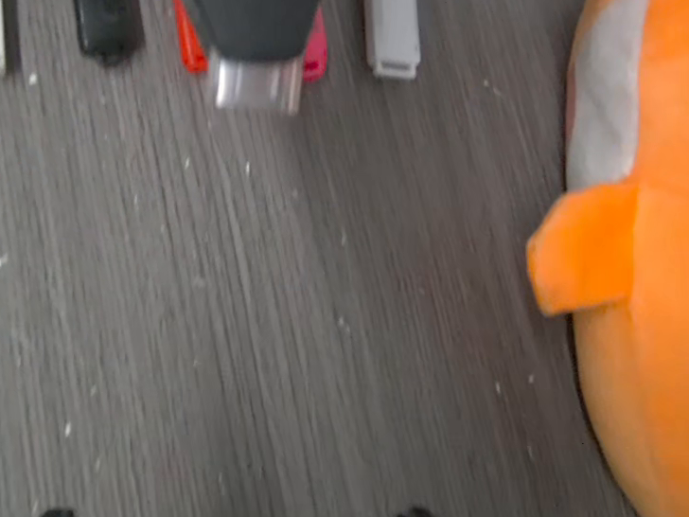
Is it the surface at x=54, y=201 or the surface at x=461, y=49 that's closer to the camera?
=> The surface at x=54, y=201 is in front.
Is it the surface at x=252, y=84 or the surface at x=494, y=418 that's closer to the camera?
=> The surface at x=252, y=84 is in front.
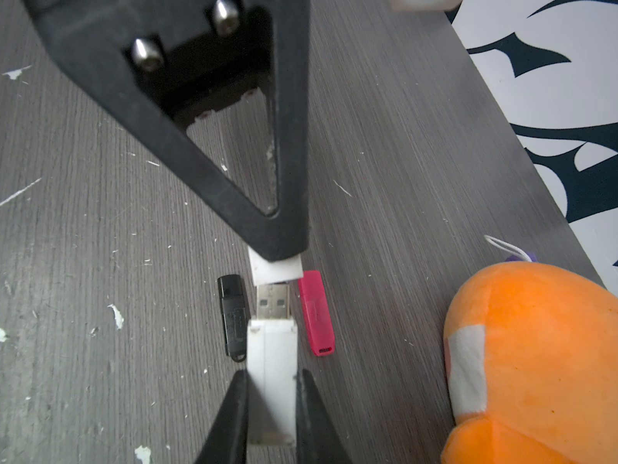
Is it the surface at x=171, y=360 or the surface at x=272, y=27 that's closer to the camera?
=> The surface at x=272, y=27 is in front.
Is it the surface at x=277, y=142 or the surface at x=317, y=346 that's closer to the camera?
=> The surface at x=277, y=142 is in front.
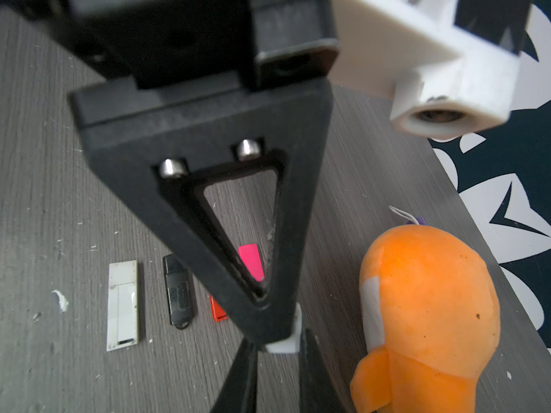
Is it the surface at x=36, y=152 or the surface at x=83, y=297 that's closer to the camera?
=> The surface at x=83, y=297 is in front.
Is it the surface at x=343, y=369 or the surface at x=489, y=186 that's closer to the camera?
=> The surface at x=343, y=369 is in front.
